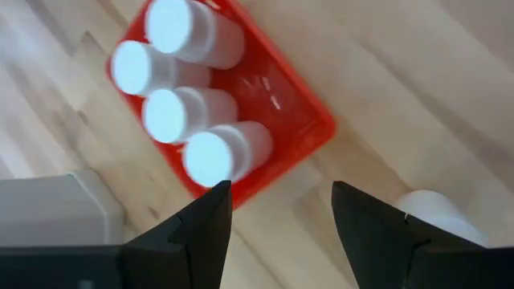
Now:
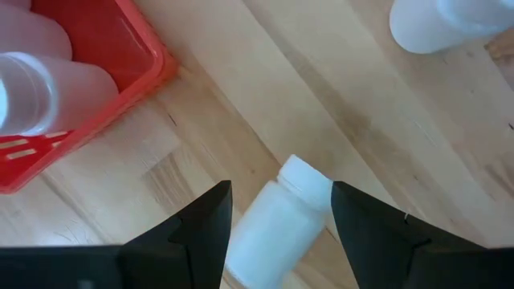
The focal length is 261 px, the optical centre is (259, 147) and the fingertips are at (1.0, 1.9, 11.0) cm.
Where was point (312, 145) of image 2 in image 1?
[449, 175]
